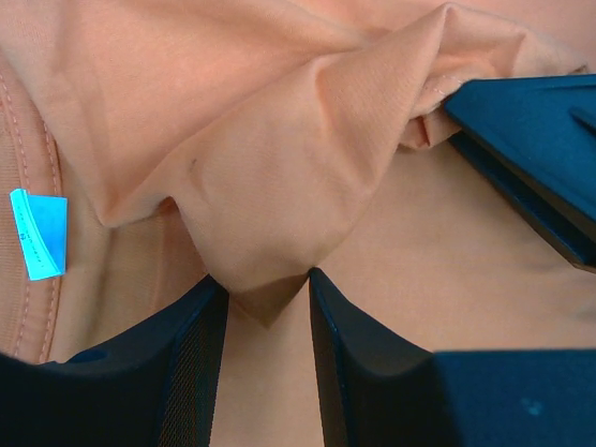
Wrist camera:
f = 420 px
Input: Depth-wise, the small blue label @ column 40, row 234 or the surface at column 587, row 284: which comes first?
Output: The small blue label @ column 40, row 234 is nearer the lens.
Input: the depth at the surface at column 120, row 180? Use mm.
Output: 137mm, roughly.
Input: Find the depth of the surface at column 428, row 237. Use mm.
Output: Somewhere near 185mm.
Input: Given the surface at column 317, row 325 and the surface at column 509, row 308, return the one closer to the camera.
Output: The surface at column 317, row 325 is in front.
Input: Could you estimate how far the surface at column 437, row 184 is from the camera? Use mm.
Output: It's roughly 183mm from the lens.
Input: What's the depth to the surface at column 113, row 2? Use mm.
Output: Somewhere near 131mm.
